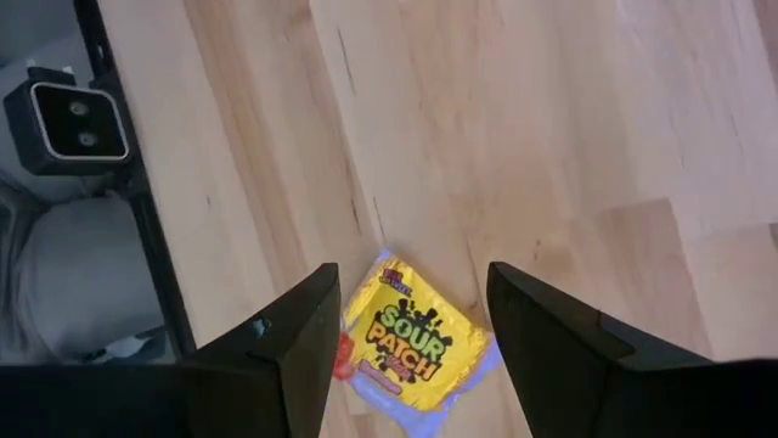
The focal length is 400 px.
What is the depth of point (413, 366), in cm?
19.4
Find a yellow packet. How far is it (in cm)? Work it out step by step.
Location: (419, 341)
Edge pixels: (351, 301), (460, 394)
Apparent span = √((460 - 351)² + (394 - 301)²) = 143 px
Physical span ≈ 7.1 cm
Distance = focal length · physical span / apparent span = 400 · 7.1 / 143 = 19.9 cm
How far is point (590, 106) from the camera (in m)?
0.17
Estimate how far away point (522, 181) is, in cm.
18.5
